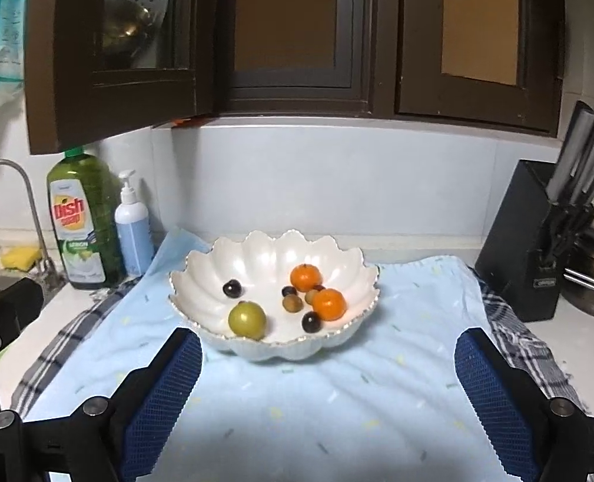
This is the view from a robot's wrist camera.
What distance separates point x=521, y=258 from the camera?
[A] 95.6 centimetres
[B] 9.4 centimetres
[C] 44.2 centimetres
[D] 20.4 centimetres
[C] 44.2 centimetres
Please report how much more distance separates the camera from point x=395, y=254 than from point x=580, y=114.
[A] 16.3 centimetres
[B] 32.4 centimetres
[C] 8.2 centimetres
[B] 32.4 centimetres
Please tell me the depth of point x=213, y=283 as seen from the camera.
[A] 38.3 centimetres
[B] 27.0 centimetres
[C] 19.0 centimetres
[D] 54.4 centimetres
[D] 54.4 centimetres
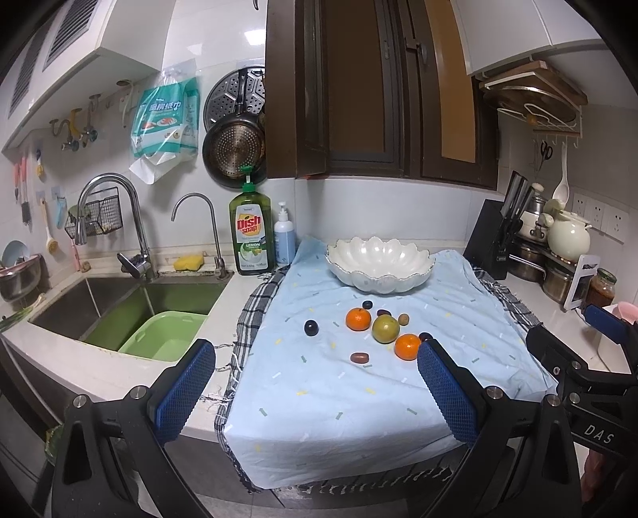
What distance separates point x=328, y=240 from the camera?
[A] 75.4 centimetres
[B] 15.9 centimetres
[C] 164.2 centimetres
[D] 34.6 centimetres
[A] 75.4 centimetres
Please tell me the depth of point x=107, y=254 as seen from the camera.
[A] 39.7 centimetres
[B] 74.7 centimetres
[B] 74.7 centimetres
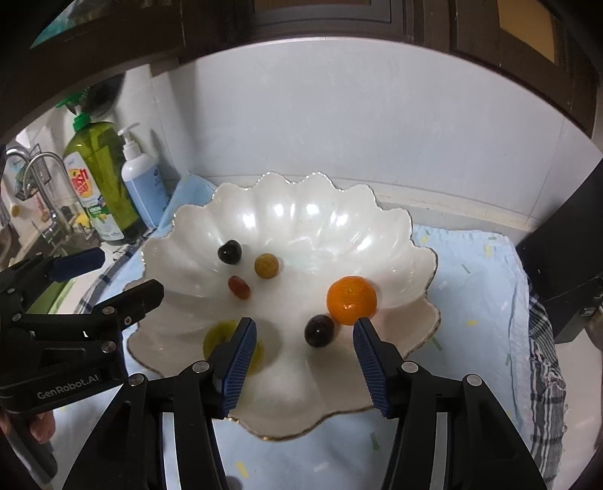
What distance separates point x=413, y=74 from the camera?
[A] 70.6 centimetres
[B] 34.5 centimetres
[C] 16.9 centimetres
[C] 16.9 centimetres
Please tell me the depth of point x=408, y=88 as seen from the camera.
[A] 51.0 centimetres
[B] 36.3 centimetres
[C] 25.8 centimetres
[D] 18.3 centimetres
[D] 18.3 centimetres
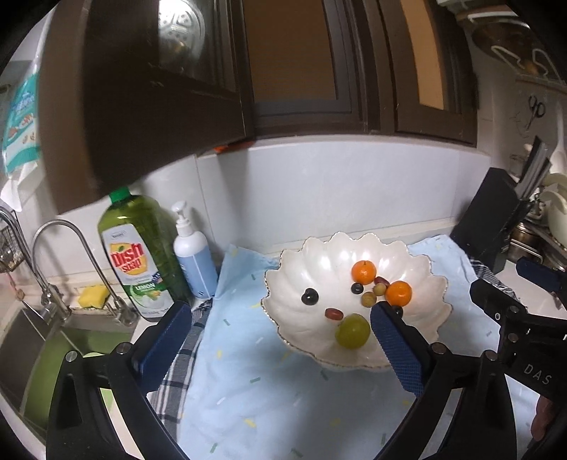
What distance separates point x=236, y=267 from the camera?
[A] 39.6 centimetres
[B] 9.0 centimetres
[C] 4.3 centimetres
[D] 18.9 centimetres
[A] 39.6 centimetres
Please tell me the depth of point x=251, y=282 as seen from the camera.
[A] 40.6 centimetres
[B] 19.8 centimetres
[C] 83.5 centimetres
[A] 40.6 centimetres
